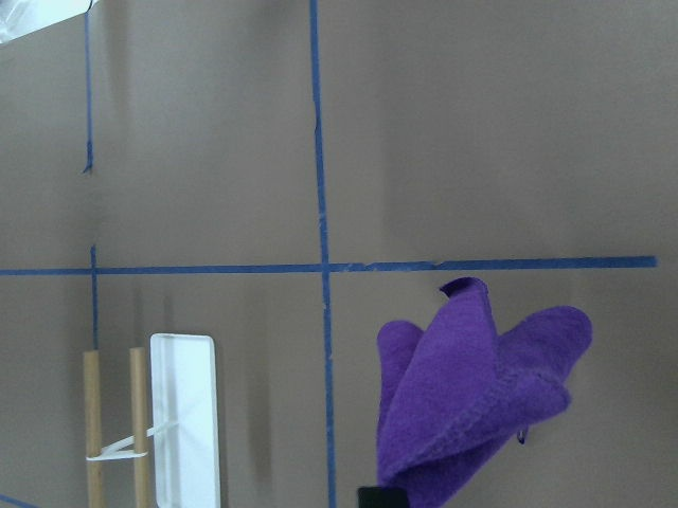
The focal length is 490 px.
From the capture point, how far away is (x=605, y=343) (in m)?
0.439

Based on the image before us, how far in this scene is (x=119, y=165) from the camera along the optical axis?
28.58 inches

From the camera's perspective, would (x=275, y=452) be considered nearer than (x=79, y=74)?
Yes

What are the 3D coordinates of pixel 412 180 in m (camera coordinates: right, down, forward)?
(0.077, -0.077, 0.521)

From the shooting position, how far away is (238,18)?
625 millimetres

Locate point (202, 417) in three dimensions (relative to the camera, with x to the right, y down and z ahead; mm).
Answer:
(-182, 219, 650)

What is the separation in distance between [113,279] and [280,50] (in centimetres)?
41.4

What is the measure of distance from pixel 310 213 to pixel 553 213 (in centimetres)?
26.3

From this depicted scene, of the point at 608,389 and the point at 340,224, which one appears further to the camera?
the point at 340,224

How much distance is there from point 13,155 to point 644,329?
963 mm

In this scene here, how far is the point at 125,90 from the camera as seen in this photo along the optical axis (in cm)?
72.0

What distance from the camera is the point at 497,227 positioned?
18.96 inches

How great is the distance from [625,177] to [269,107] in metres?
0.396

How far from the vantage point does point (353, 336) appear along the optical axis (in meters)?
0.553

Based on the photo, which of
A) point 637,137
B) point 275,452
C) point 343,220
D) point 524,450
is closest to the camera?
point 637,137

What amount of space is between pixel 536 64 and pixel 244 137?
0.347 metres

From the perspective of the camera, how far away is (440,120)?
507mm

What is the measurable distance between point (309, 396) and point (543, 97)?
0.407m

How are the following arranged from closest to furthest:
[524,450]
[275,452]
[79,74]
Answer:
[524,450], [275,452], [79,74]

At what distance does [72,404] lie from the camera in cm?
77.7

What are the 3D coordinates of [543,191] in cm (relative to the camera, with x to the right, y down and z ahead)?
(19.2, -5.8, 46.2)

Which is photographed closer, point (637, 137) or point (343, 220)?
point (637, 137)

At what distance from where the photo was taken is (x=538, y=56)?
46.3 cm
